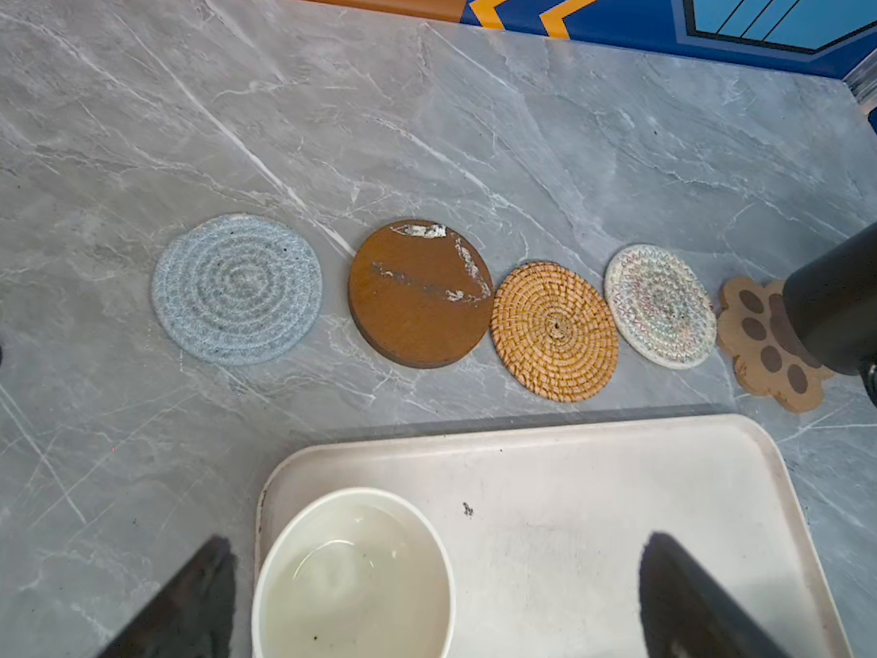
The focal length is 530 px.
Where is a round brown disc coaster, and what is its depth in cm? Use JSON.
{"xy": [420, 280], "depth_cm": 39.5}
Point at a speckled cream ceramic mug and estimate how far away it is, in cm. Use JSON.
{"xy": [357, 578], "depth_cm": 30.6}
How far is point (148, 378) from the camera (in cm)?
32.9
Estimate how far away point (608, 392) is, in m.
0.410
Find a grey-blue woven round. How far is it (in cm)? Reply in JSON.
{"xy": [240, 273], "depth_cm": 36.8}
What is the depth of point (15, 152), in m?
0.368
